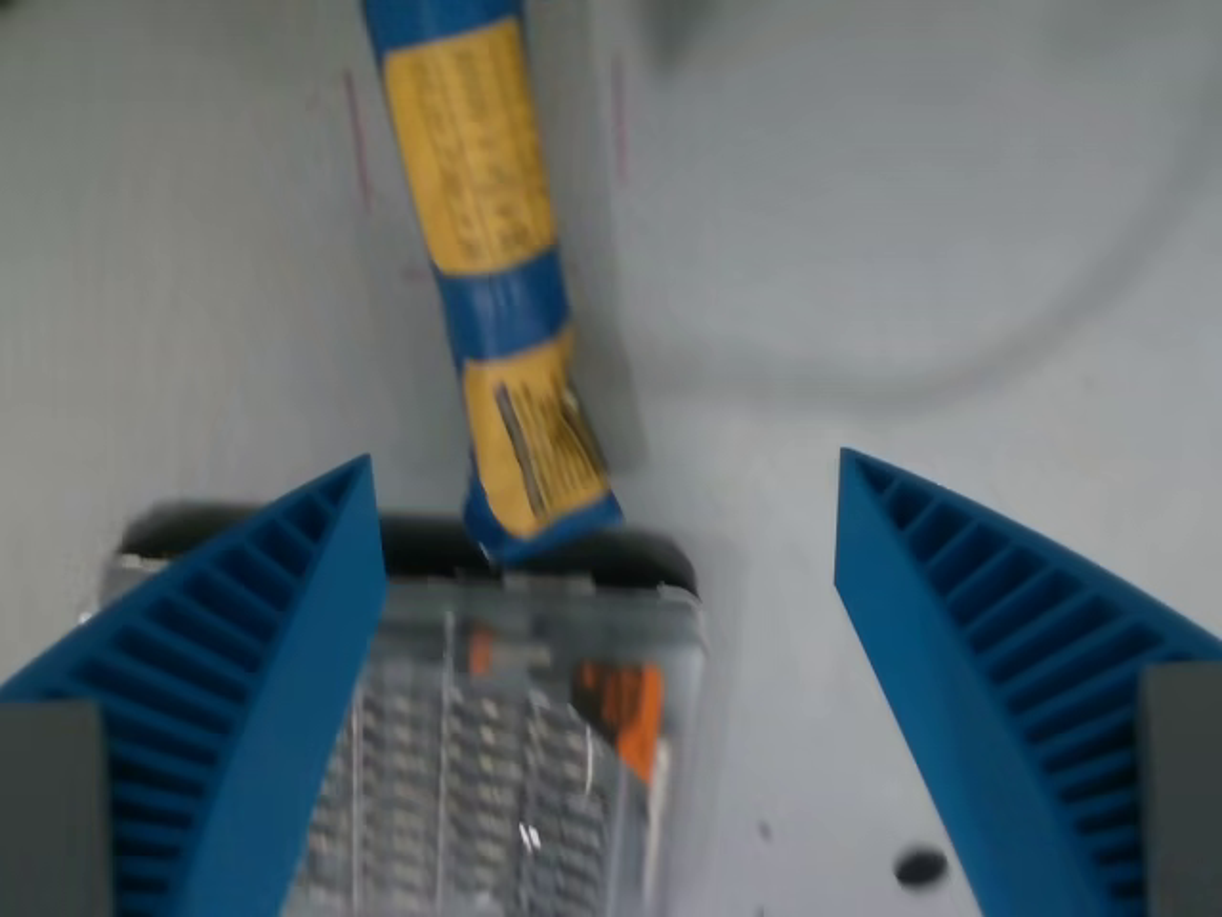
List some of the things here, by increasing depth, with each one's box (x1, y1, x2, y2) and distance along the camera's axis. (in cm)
blue and yellow tube: [365, 0, 621, 564], 24.8 cm
clear plastic case: [101, 520, 705, 917], 34.2 cm

